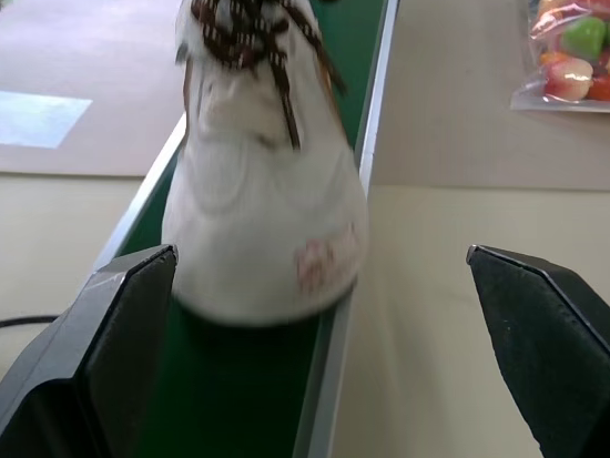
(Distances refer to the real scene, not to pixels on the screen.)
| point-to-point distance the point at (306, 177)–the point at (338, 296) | 40 mm |
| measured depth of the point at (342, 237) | 139 mm |
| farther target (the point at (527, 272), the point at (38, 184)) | The point at (38, 184) |
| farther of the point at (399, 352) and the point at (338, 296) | The point at (399, 352) |
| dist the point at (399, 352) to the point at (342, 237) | 79 mm |
